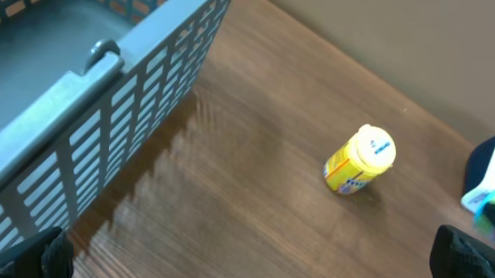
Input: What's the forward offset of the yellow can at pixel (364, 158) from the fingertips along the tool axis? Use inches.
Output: ~11.4 in
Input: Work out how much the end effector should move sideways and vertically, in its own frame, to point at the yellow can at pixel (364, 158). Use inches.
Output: 5.2 in to the right / 6.2 in down
